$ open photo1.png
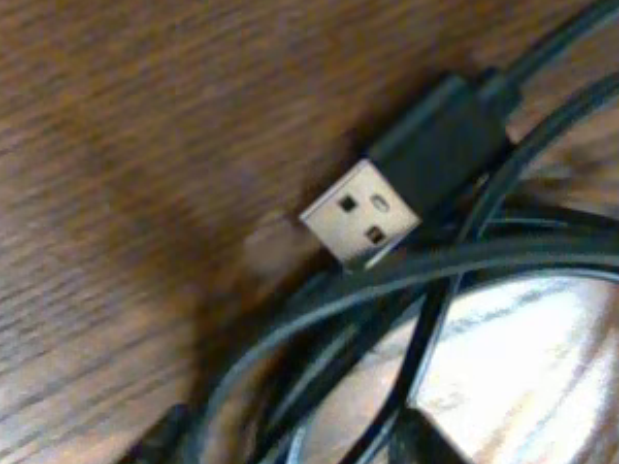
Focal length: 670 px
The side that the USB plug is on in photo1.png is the right.
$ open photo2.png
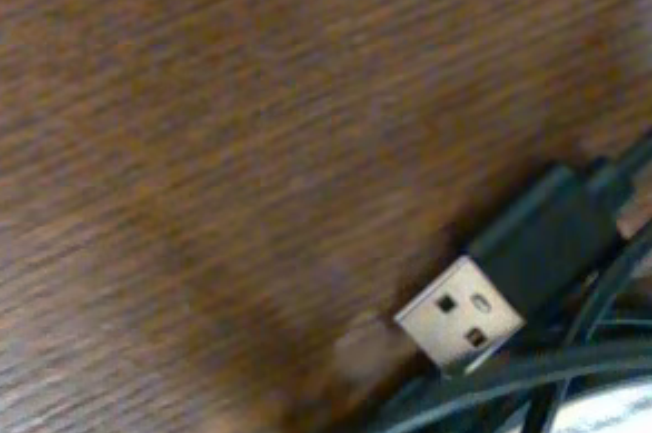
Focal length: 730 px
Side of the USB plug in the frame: right.
